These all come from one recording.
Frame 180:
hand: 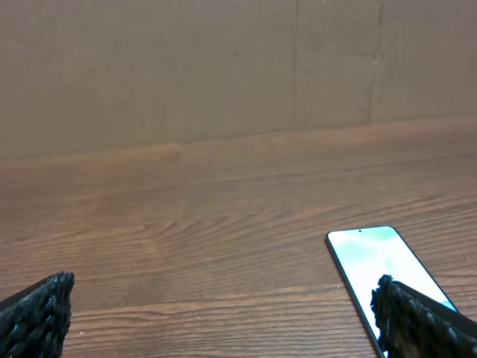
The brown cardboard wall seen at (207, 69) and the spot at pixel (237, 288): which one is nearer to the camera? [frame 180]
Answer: The spot at pixel (237, 288)
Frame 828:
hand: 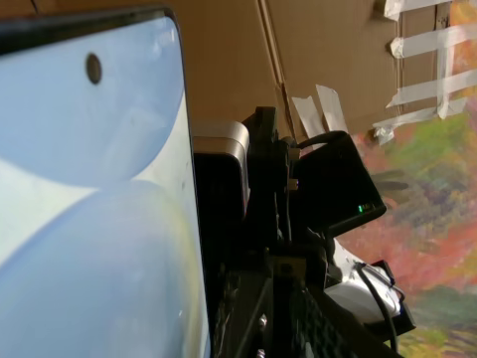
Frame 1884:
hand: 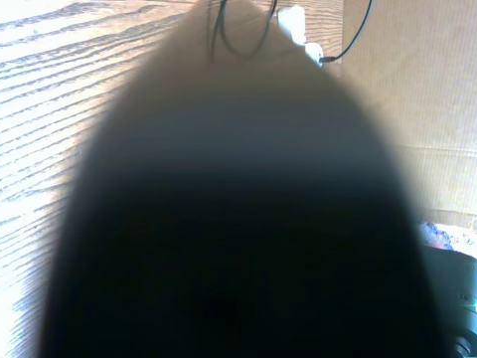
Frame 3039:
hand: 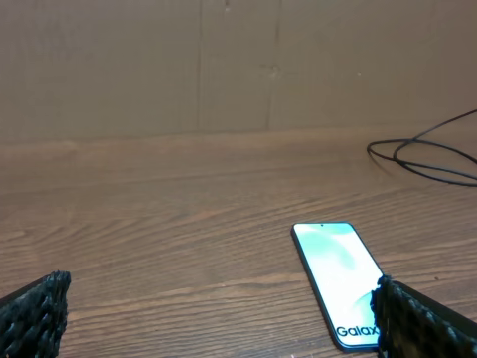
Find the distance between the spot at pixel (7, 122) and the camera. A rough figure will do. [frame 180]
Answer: 56 cm
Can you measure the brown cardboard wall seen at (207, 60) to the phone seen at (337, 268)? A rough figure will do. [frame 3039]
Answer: 42 cm
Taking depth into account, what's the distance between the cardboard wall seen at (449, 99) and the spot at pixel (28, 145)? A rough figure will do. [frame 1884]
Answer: 88 cm
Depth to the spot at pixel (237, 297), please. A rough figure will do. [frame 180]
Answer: 30 cm
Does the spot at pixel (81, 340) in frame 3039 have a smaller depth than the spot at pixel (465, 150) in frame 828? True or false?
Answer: True
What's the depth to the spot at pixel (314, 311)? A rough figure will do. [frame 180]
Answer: 28 cm
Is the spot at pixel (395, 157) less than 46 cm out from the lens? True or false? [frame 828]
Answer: False
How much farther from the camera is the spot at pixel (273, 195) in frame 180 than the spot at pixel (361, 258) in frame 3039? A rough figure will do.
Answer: 9 cm
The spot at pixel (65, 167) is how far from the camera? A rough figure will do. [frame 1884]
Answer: 24 cm
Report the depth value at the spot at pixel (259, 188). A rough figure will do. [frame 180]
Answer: 45 cm
